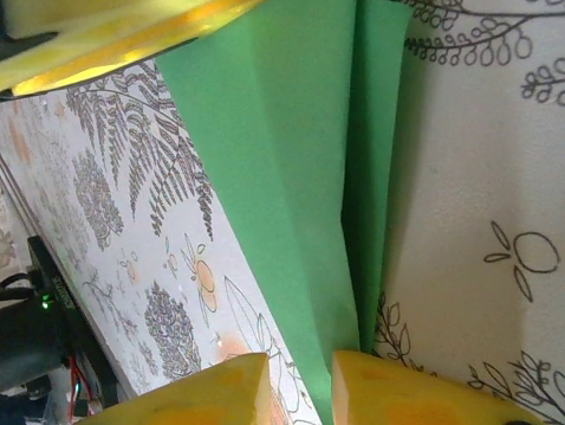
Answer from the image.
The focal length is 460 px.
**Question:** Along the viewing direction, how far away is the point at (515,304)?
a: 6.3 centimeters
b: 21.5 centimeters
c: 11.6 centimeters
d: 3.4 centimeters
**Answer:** a

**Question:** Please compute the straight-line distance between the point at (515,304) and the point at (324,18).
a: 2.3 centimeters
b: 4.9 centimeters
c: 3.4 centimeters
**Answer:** b

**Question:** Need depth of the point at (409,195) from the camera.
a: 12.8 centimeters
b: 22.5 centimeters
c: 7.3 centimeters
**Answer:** c

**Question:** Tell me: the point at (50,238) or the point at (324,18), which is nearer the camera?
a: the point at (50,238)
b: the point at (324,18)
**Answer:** b

